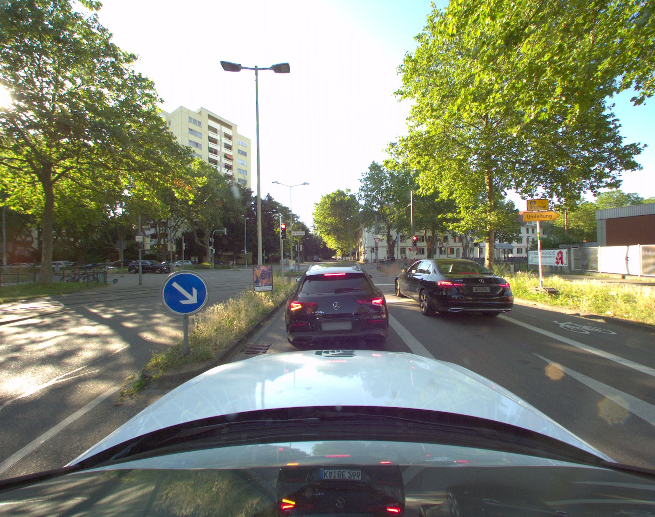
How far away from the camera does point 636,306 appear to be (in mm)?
6387

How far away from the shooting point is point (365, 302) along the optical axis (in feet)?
12.4

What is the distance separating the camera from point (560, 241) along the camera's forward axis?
2415cm

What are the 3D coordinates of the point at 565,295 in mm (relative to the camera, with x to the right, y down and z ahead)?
(7302, 1206, 7674)

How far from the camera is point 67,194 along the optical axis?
1702cm

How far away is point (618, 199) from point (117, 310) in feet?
394

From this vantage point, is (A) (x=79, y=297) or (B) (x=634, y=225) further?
(B) (x=634, y=225)

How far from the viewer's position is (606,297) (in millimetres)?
7264

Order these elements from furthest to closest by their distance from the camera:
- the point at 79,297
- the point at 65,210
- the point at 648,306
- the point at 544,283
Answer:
the point at 65,210 > the point at 79,297 > the point at 544,283 > the point at 648,306

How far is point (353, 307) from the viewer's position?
12.5ft

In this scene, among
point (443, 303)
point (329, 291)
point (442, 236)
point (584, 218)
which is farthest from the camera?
point (584, 218)

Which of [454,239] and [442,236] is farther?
[454,239]

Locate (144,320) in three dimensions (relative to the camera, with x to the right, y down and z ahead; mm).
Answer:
(-4998, 1677, 6516)

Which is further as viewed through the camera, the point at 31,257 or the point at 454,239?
the point at 31,257

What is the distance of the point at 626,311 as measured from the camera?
5.89m

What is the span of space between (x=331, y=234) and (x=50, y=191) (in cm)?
5328

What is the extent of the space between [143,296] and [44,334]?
19.7 feet

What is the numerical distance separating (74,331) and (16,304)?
740 cm

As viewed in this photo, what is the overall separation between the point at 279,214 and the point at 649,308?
7264cm

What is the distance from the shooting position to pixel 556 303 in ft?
23.7

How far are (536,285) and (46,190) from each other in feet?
81.7

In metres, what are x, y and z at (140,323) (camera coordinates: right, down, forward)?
(-4.92, 1.68, 6.30)

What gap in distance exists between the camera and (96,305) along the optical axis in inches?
361
